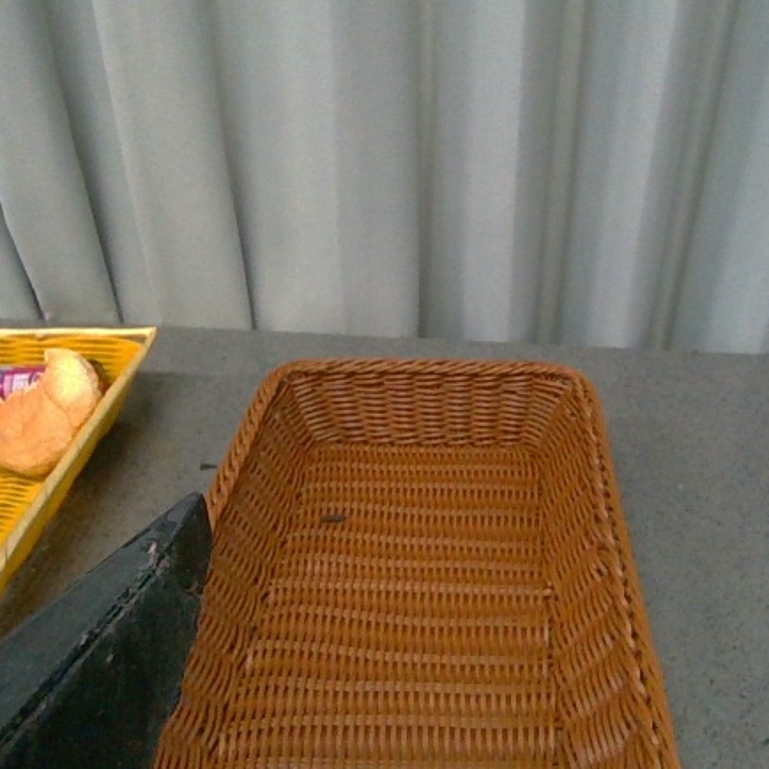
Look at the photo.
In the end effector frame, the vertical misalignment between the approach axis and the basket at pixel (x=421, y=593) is 26.4cm down.
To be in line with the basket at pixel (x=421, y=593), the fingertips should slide 1.3cm left.
